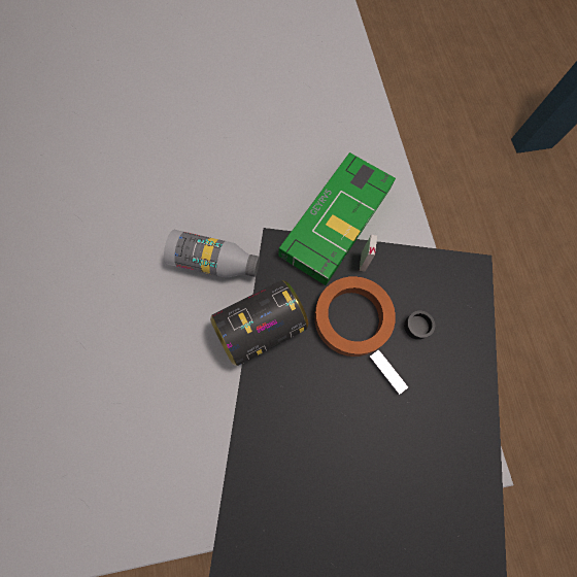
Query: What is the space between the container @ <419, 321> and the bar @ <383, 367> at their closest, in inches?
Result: 2
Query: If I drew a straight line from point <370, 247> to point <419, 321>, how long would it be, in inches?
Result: 5
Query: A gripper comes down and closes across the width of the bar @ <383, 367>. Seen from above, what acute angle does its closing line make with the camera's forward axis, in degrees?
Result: 54
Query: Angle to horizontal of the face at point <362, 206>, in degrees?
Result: 0
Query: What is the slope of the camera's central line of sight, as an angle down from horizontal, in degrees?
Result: 72
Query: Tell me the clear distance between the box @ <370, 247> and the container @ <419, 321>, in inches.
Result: 4
